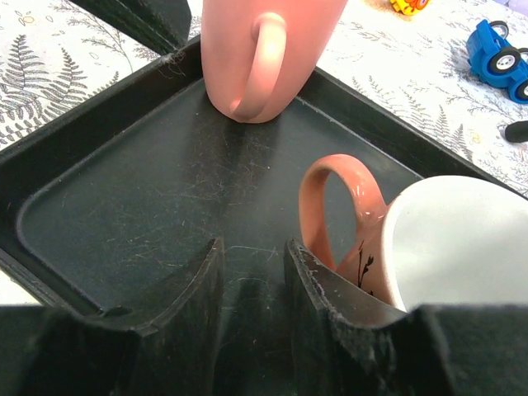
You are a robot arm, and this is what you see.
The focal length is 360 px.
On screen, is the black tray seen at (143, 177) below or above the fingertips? above
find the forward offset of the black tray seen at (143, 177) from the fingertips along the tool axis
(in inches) approx. 2.6 inches
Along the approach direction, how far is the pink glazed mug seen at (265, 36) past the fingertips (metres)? approx. 0.082 metres
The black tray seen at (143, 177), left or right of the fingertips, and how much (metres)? 0.066 metres left
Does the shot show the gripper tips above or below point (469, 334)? above
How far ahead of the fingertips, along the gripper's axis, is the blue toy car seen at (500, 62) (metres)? approx. 0.243 metres
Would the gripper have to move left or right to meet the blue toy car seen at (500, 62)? right
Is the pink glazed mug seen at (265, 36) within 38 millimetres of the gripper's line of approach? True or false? false
